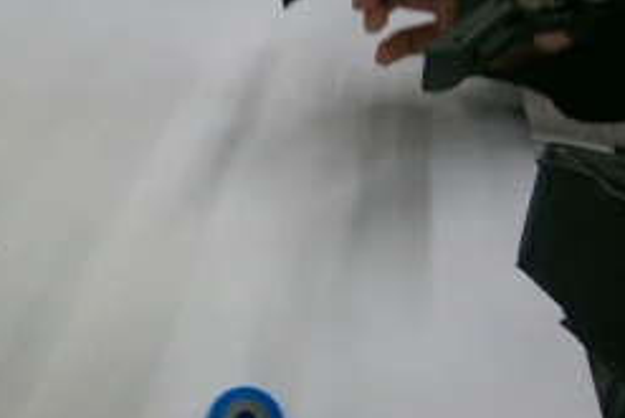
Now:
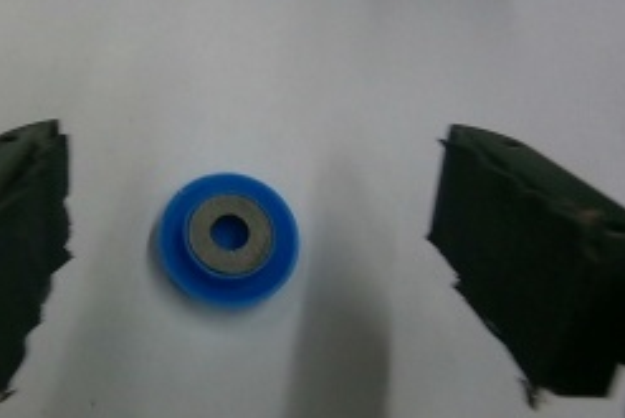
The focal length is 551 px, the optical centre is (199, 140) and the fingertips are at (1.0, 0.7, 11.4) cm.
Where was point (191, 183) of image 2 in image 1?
[225, 391]
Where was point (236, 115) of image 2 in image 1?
[254, 350]
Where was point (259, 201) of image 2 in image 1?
[263, 404]
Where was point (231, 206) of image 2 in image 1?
[247, 406]
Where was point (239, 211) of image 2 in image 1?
[251, 409]
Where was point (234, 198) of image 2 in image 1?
[249, 402]
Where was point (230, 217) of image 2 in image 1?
[246, 412]
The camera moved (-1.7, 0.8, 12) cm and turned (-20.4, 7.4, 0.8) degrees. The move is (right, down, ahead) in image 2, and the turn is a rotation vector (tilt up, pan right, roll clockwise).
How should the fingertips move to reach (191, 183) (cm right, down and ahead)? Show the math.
In image 1: (225, 391)
Lens distortion: small
Corrected for the turn = (225, 391) rotated by (20.4, -7.4, -0.8) degrees = (156, 180)
Shift in x = 156 - 191 = -35 px
Pixels from centre = 156 - 199 = -43 px
Depth = (focal length * move right - pixels from centre * move ahead) / shift = (551 * (-1.7) - (-43) * 12) / (-35) = (-936.7 - (-516)) / (-35) = -420.7 / (-35) = 12.0 cm
Right of the camera = (x - centre x) * depth / focal length = (191 - 199) * 12.0 / 551 = -0.2 cm
Down from the camera = (y - centre y) * depth / focal length = (183 - 140) * 12.0 / 551 = 0.9 cm
Offset = (right, down, depth) - fingertips = (-0.2, 0.9, 12.0) - (1.0, 0.7, 11.4) = (-1.2, 0.2, 0.6) cm
Would the fingertips close on that exact spot? maybe
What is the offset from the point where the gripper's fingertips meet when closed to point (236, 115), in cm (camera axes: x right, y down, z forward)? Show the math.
In image 1: (254, 350)
Lens distortion: small
Corrected for the turn = (254, 350) rotated by (20.4, -7.4, -0.8) degrees = (182, 144)
Shift in x = 182 - 236 = -54 px
Pixels from centre = 182 - 199 = -17 px
Depth = (focal length * move right - pixels from centre * move ahead) / shift = (551 * (-1.7) - (-17) * 12) / (-54) = (-936.7 - (-204)) / (-54) = -732.7 / (-54) = 13.6 cm
Right of the camera = (x - centre x) * depth / focal length = (236 - 199) * 13.6 / 551 = 0.9 cm
Down from the camera = (y - centre y) * depth / focal length = (115 - 140) * 13.6 / 551 = -0.6 cm
Offset = (right, down, depth) - fingertips = (0.9, -0.6, 13.6) - (1.0, 0.7, 11.4) = (-0.1, -1.3, 2.2) cm
Would the fingertips close on that exact spot? no
